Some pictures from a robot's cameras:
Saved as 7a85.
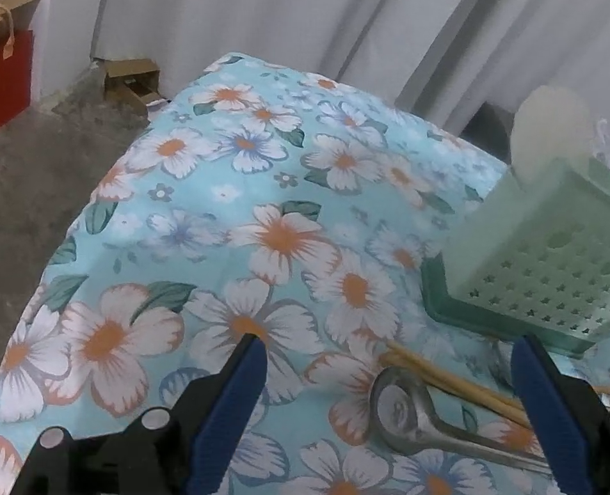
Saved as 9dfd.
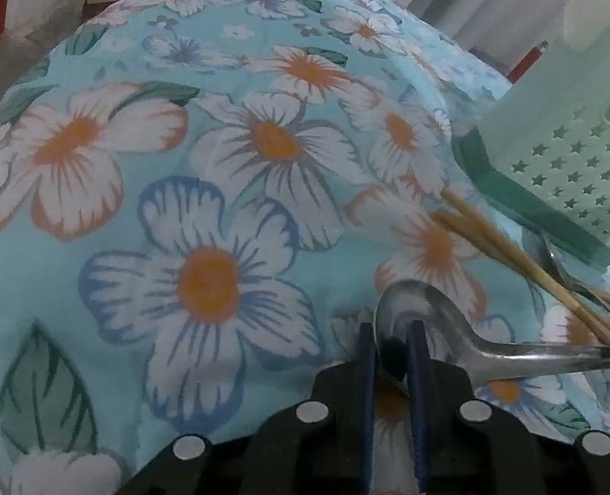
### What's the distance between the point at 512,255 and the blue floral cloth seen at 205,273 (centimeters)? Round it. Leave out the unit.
15

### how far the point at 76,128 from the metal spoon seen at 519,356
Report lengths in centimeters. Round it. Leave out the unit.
18

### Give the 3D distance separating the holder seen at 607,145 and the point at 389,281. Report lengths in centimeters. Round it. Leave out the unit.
17

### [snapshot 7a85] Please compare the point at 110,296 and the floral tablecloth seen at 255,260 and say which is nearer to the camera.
point at 110,296

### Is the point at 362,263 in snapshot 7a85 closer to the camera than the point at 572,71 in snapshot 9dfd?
no

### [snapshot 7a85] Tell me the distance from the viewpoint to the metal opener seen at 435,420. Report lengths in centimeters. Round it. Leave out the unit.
20

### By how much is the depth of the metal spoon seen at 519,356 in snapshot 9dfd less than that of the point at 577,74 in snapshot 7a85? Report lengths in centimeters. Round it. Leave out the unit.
91

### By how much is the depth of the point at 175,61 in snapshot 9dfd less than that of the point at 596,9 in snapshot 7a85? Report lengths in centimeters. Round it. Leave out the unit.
69

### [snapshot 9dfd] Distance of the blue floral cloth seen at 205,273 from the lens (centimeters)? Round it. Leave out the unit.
10

